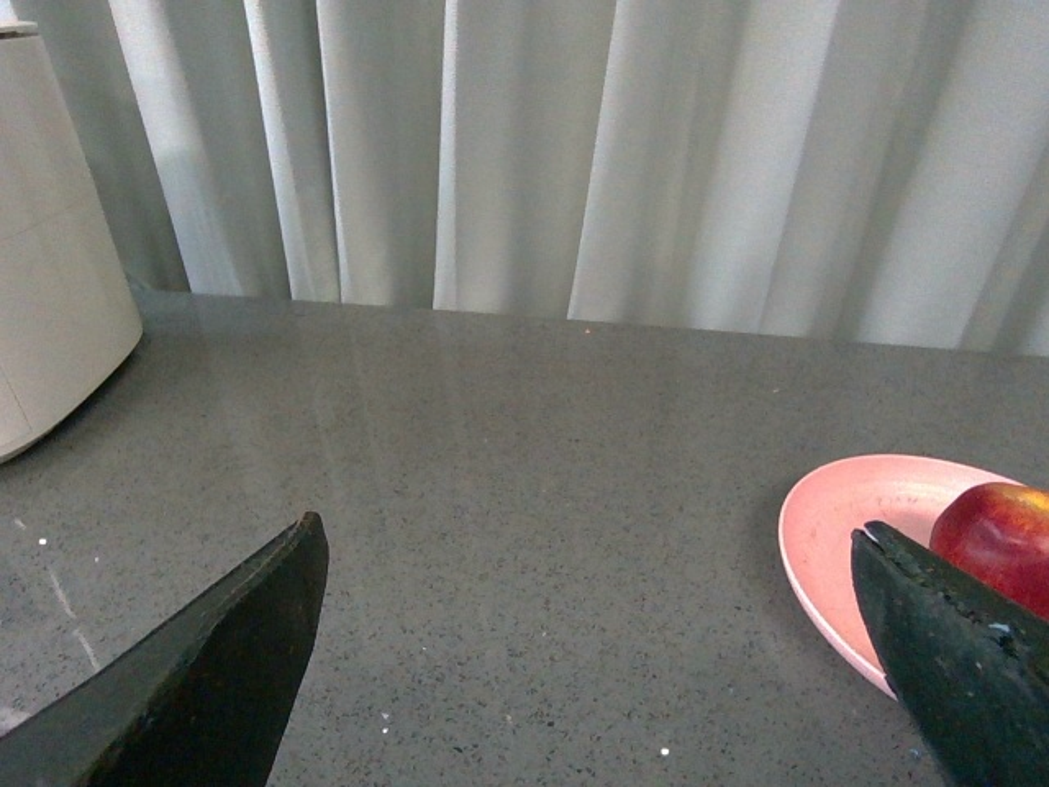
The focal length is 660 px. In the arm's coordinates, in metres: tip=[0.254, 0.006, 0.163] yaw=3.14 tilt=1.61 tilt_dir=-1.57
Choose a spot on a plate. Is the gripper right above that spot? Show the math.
Plate: pixel (836, 543)
Going straight down, the gripper lands: below the image
Gap right in the image ≈ 0.207 m
Gap up in the image ≈ 0.258 m
Image right, in the arm's axes = (cos(yaw), sin(yaw)) = (cos(3.14), sin(3.14)) = (-1.000, 0.002)
Image up, in the arm's axes = (-sin(yaw), cos(yaw)) = (-0.002, -1.000)
Move = gap right × image right + gap up × image up = 0.207 × (-1.000, 0.002) + 0.258 × (-0.002, -1.000) = (-0.208, -0.258) m
New position = tip + move = (0.254, 0.006) + (-0.208, -0.258) = (0.046, -0.252) m
Distance to move = √((-0.208)² + (-0.258)²) = 0.331 m
Lined up (within 0.02 m)? 0.331 ≥ 0.02, so no
